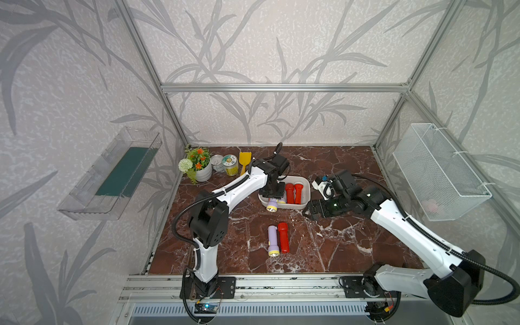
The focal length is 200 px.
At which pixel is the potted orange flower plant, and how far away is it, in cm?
(197, 165), 96.9 cm
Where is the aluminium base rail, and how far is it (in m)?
(161, 288), 0.765 m
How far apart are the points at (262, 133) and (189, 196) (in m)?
0.537
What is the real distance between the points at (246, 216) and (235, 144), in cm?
50.6
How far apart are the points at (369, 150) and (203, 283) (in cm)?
109.2
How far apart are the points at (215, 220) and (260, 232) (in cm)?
45.0
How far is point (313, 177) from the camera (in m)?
1.089
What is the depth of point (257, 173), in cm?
61.7
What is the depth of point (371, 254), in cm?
83.7
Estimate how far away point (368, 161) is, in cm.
116.1
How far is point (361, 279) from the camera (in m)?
0.763
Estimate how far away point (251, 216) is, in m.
0.944
